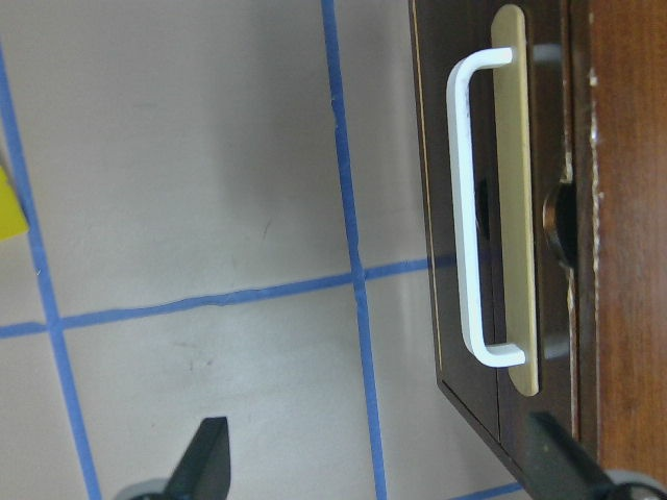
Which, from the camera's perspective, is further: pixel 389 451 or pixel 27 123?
pixel 389 451

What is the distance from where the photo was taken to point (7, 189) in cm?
34.8

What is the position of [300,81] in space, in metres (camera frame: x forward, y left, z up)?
(0.376, 0.028, 0.133)

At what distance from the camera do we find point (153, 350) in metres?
0.39

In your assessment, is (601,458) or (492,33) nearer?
(601,458)

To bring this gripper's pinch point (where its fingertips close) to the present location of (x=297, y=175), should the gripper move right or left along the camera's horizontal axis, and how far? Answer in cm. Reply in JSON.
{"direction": "left", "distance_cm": 4.4}

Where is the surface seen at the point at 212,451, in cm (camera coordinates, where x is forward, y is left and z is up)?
(12.6, 3.2, -5.2)

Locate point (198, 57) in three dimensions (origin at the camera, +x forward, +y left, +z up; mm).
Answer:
(360, 103, 145)

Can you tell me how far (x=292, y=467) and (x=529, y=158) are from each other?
0.33 metres

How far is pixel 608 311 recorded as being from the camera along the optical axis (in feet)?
0.69

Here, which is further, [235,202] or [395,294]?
[395,294]

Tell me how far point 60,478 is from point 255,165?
302 mm

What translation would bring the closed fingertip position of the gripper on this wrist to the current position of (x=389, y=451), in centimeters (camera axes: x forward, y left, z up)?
(28.3, -3.6, -12.6)

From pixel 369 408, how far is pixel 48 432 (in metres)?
0.27

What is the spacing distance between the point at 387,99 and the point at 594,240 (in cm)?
23.0

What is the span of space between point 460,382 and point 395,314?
0.08 meters

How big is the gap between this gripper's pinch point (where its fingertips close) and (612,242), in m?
0.13

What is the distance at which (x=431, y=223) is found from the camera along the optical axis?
0.40 meters

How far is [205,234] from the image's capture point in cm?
38.3

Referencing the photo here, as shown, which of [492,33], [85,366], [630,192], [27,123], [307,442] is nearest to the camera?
[630,192]

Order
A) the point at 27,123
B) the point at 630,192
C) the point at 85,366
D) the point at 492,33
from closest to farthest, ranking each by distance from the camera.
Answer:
1. the point at 630,192
2. the point at 492,33
3. the point at 27,123
4. the point at 85,366

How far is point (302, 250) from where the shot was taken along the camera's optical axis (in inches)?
15.70

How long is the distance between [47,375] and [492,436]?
0.34 meters

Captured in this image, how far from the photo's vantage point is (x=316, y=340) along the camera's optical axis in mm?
414

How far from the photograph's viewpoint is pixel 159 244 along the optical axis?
0.38 m

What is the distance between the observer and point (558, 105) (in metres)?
0.21

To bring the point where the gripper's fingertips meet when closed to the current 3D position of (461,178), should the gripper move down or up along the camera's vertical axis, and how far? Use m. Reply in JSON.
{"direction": "up", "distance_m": 0.096}
